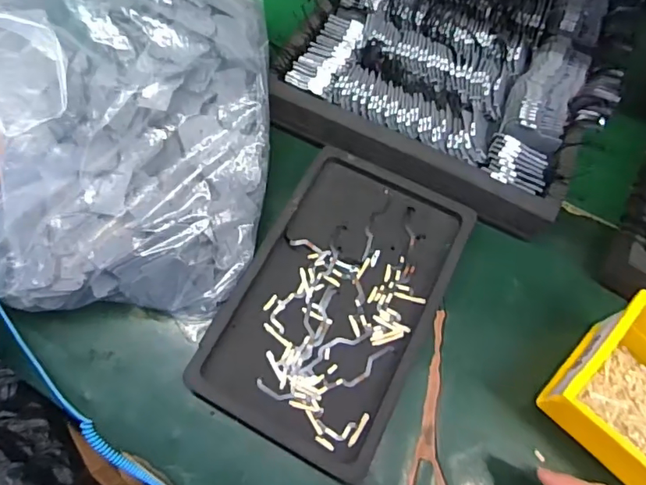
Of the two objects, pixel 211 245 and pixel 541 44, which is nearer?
pixel 211 245

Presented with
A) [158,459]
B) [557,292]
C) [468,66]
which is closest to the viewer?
[158,459]

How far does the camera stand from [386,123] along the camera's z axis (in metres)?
0.471

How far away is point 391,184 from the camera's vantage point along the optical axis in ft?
1.588

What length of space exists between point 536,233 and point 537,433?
0.542ft

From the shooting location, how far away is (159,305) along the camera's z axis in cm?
42.2

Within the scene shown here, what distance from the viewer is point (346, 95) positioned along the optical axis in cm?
47.4

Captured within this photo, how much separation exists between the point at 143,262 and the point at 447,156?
0.921 feet

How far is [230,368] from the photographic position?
1.356 ft

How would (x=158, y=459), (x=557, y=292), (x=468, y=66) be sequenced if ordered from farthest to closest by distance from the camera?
(x=468, y=66) > (x=557, y=292) > (x=158, y=459)

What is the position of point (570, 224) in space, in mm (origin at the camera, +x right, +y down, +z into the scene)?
(222, -18, 478)

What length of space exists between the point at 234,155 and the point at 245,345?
0.159 metres

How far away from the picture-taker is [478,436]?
1.378ft

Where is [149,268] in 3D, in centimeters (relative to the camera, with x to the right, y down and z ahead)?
(-13.9, 2.0, 39.4)

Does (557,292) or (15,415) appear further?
(15,415)

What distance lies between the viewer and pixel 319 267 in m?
0.448

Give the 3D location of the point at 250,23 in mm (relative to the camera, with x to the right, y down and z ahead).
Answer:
(-68, -203, 455)

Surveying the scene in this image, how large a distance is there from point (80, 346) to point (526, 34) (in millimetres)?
532

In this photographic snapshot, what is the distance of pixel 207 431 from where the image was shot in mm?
409

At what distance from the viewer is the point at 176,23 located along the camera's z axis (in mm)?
400

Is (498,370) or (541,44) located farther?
(541,44)

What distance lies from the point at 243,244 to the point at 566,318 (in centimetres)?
28.2

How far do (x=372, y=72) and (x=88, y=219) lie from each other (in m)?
0.300
